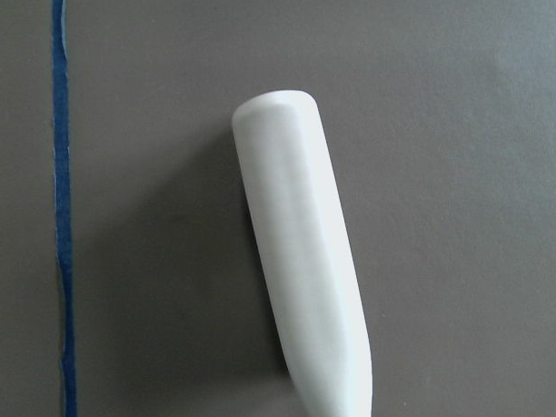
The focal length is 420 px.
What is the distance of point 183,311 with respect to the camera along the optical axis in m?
0.257

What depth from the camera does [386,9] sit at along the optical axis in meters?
0.241

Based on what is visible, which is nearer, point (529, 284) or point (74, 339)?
point (529, 284)

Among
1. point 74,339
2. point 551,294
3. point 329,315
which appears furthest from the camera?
point 74,339

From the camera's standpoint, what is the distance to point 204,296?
0.839 feet

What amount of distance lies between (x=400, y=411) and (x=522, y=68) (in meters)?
0.211

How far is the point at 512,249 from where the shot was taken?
0.242m

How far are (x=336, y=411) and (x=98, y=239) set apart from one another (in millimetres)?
170

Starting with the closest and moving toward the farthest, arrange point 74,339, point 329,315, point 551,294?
1. point 329,315
2. point 551,294
3. point 74,339

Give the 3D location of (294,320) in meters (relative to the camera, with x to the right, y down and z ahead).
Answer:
(0.008, 0.052, 0.194)

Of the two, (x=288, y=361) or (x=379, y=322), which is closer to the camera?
(x=288, y=361)

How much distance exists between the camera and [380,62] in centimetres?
24.2

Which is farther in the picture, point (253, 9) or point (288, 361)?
point (253, 9)

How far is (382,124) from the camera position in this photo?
244 mm

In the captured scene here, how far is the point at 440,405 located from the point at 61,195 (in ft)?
0.859

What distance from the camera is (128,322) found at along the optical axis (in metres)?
0.260

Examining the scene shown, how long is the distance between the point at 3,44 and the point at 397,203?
0.261 metres

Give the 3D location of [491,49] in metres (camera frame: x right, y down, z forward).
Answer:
(0.121, -0.090, 0.238)

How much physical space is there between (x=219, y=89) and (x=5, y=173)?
145 millimetres

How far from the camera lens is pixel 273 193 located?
19.6 centimetres

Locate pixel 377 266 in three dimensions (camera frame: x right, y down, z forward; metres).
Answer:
(0.058, 0.034, 0.247)

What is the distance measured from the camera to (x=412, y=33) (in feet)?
0.790

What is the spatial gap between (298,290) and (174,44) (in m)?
0.164
